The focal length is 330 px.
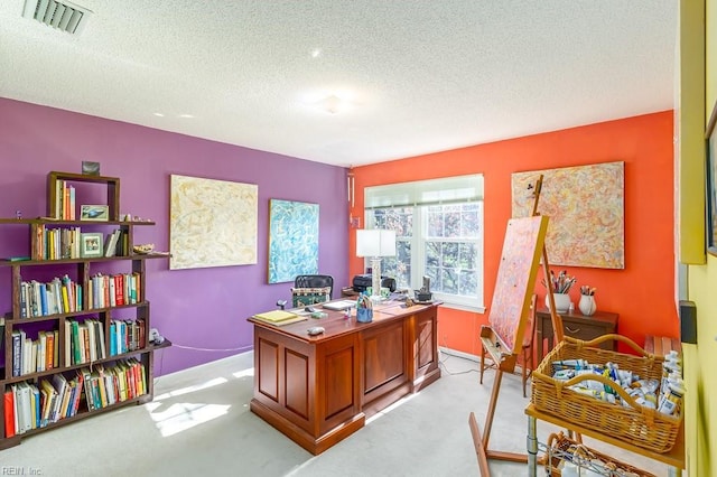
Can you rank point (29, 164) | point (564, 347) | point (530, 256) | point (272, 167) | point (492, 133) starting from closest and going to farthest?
point (564, 347) → point (530, 256) → point (29, 164) → point (492, 133) → point (272, 167)

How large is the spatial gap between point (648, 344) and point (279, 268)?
3.72m

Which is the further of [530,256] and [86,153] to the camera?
[86,153]

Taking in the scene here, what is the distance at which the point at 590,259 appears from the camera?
3.11m

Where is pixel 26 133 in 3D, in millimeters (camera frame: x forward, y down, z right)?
(2646, -829, -2628)

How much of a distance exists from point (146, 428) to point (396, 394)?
6.41ft

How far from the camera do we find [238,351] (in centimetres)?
396

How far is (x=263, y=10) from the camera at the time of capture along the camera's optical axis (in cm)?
158

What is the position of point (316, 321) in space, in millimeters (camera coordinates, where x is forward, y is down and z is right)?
(2625, 655, -330)

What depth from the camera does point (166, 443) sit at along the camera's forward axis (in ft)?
7.61

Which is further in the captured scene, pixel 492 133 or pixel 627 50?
pixel 492 133

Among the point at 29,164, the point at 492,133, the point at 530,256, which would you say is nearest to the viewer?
the point at 530,256

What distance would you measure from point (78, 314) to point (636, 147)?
188 inches

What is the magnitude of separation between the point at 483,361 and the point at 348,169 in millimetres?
3321

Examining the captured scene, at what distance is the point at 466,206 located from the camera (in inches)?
161

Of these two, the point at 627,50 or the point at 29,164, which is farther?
the point at 29,164

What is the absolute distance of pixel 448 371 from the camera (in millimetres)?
3580

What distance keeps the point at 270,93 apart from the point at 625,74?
2428 millimetres

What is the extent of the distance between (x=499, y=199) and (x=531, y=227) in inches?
69.1

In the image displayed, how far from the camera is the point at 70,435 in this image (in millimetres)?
2418

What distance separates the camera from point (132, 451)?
2230 millimetres

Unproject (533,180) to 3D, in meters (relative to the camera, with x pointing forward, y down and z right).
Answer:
(3.43, -0.59, 1.80)

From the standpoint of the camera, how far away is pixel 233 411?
274 cm
